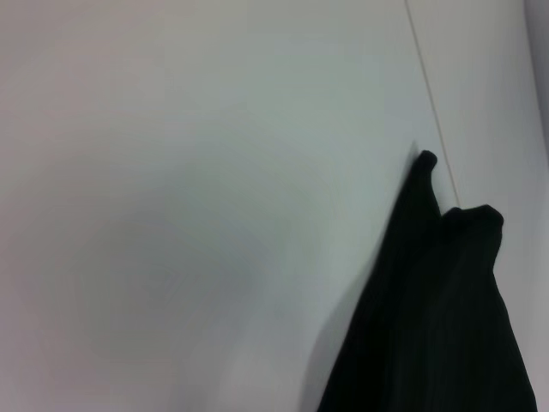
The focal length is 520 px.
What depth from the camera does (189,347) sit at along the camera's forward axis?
0.477 ft

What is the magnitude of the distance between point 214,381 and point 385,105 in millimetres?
193

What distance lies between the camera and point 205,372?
15.1 cm

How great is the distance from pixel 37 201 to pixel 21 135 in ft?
0.04

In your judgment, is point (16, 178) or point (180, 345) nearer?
point (16, 178)

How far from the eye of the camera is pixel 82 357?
116 millimetres

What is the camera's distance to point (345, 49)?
0.823ft

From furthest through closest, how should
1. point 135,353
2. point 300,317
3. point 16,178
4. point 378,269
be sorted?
point 378,269, point 300,317, point 135,353, point 16,178

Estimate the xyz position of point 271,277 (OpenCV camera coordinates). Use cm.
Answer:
(0.1, 2.4, 18.3)

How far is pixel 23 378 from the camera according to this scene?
10.4 cm

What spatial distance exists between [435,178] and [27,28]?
299 mm

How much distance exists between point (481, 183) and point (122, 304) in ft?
1.39

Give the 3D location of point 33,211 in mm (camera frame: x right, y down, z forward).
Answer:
(-49, 0, 109)

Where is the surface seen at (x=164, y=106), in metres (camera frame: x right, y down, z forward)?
(-0.029, -0.028, 0.144)

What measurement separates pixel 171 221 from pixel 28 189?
42 millimetres

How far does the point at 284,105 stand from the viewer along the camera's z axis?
0.651ft

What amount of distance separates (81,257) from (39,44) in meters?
0.05

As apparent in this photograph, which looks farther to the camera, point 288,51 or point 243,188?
point 288,51

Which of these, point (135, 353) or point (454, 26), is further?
point (454, 26)

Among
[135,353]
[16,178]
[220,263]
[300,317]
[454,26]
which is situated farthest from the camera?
[454,26]

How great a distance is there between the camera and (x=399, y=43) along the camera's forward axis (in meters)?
0.32

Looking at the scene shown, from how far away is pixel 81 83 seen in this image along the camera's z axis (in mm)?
121

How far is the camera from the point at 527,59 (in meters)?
0.79
